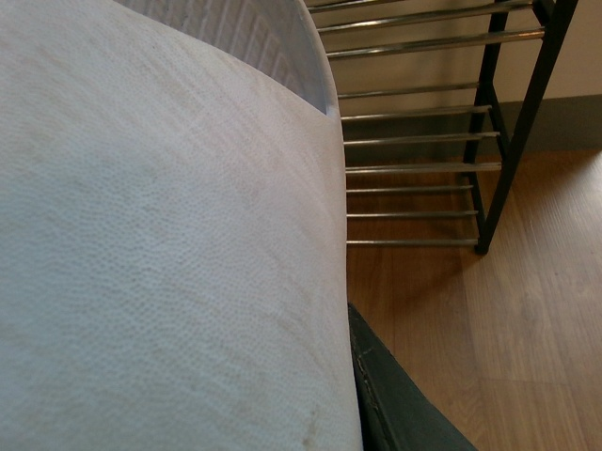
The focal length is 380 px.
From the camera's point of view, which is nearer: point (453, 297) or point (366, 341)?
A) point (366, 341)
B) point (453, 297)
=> A
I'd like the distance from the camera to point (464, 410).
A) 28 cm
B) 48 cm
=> B
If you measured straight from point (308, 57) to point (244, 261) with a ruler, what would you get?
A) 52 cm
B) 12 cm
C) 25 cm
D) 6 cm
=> D
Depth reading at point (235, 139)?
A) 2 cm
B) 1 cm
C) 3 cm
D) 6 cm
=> D
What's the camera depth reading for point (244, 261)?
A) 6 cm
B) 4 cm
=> A
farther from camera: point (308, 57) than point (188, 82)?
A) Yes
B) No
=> A
